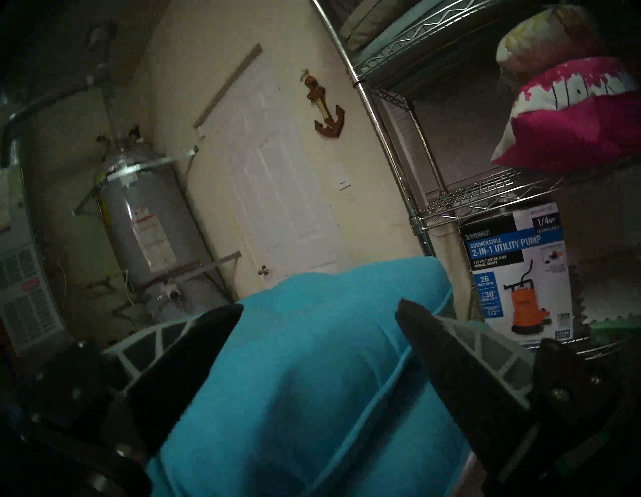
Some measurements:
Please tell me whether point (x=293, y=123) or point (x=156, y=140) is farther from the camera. point (x=156, y=140)
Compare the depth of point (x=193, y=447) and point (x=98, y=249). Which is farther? point (x=98, y=249)
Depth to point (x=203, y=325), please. around 9 centimeters
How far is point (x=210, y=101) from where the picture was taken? around 147 centimeters
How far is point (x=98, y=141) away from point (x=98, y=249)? around 98 centimeters
